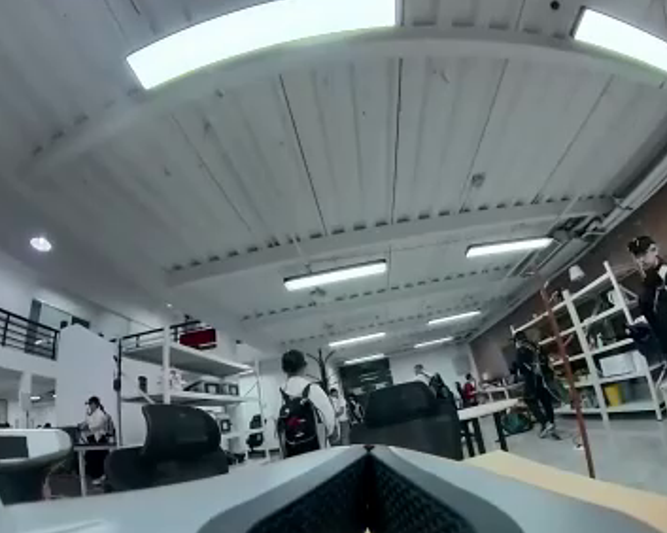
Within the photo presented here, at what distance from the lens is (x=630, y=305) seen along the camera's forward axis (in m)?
1.76

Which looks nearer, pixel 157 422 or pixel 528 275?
pixel 157 422

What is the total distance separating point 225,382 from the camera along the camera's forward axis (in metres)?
2.48

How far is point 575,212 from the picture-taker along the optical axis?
217.8 cm

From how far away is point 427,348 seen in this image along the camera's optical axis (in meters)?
3.98

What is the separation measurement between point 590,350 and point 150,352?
410.9 cm

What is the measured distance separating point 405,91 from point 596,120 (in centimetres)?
141.2

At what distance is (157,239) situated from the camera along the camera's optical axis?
2116 millimetres

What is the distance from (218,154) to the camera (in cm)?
159.4

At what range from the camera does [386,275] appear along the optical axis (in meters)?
3.24

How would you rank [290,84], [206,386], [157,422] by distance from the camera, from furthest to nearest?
1. [206,386]
2. [290,84]
3. [157,422]

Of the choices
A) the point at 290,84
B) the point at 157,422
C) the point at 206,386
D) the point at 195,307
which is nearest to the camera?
the point at 157,422

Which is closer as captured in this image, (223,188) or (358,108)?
(358,108)

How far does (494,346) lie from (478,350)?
0.870ft

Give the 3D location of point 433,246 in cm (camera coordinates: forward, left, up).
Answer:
(280.8, -101.4, 22.2)

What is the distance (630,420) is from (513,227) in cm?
232.7

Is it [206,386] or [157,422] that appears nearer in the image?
[157,422]

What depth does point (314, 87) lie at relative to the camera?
1.33m

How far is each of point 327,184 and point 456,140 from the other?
875mm

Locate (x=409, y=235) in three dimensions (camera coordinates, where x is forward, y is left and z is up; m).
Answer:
(2.308, -0.616, 0.268)

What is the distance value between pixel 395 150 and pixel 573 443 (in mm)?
2916

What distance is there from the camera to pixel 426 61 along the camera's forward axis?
4.030ft

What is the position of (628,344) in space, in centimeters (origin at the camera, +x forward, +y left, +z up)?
(181.1, -282.9, -64.9)
